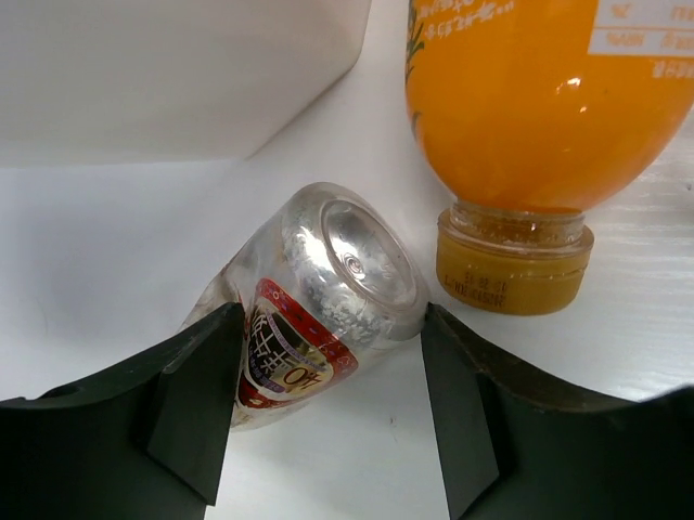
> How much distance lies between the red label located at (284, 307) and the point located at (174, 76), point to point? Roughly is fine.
About 69 millimeters.
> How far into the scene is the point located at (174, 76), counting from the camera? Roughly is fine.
About 111 millimeters.
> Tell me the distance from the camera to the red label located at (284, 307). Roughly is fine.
About 125 millimeters.
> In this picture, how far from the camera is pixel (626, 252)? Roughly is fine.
About 125 millimeters.
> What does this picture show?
Two black gripper fingers are around a clear plastic container with a red label on a white surface, near an orange bottle and a large white object.
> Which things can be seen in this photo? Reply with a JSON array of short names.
["clear plastic container with a red label", "orange bottle with a yellowish cap", "white object", "black gripper fingers", "white surface"]
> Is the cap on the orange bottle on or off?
The cap is on the bottle.
